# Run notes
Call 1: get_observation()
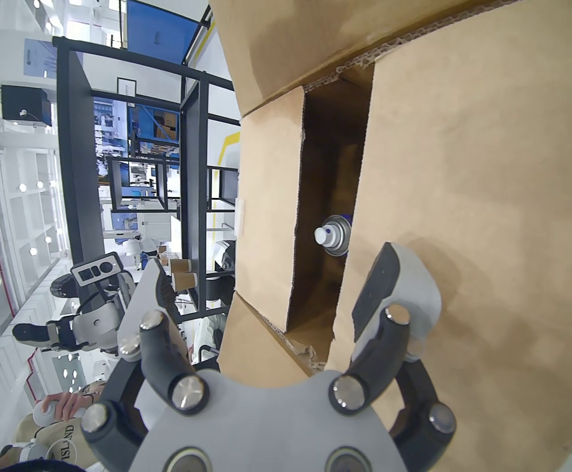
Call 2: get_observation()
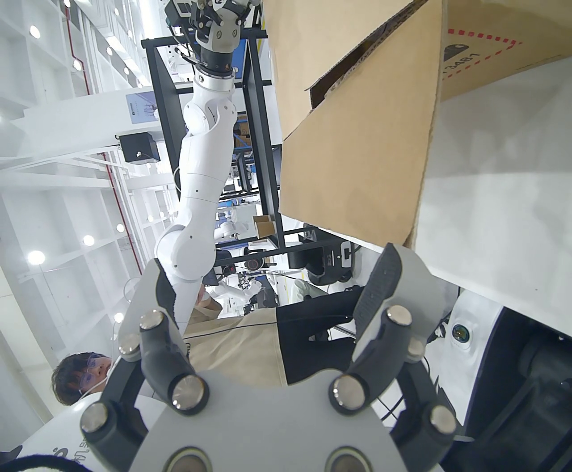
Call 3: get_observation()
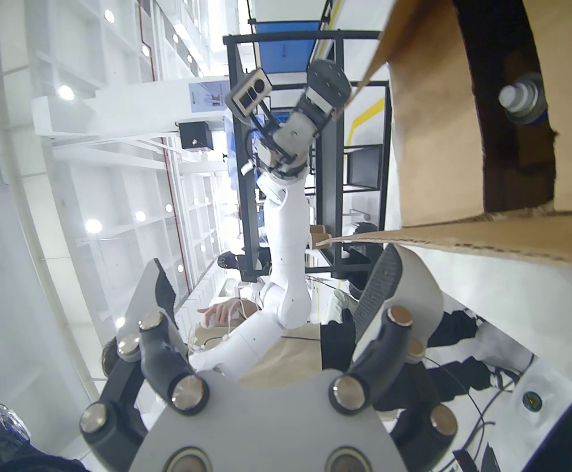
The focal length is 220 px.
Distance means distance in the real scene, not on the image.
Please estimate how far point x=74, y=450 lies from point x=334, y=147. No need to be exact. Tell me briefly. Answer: About 183 inches apart.
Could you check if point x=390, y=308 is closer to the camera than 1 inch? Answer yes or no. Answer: No
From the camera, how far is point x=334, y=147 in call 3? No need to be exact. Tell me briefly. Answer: Somewhere near 28 inches.
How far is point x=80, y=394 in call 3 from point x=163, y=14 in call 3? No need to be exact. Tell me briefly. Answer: I'd say 268 inches.
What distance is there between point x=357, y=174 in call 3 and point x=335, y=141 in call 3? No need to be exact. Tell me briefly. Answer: Close to 58 inches.
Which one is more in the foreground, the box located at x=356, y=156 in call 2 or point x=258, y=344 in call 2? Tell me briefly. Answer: Closer: the box located at x=356, y=156 in call 2
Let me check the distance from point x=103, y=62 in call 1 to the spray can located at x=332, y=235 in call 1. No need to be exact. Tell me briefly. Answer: They're about 151 inches apart.
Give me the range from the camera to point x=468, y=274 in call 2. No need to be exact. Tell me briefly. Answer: Maybe 10 inches.
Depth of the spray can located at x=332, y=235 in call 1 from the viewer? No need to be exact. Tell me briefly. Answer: About 8 inches.
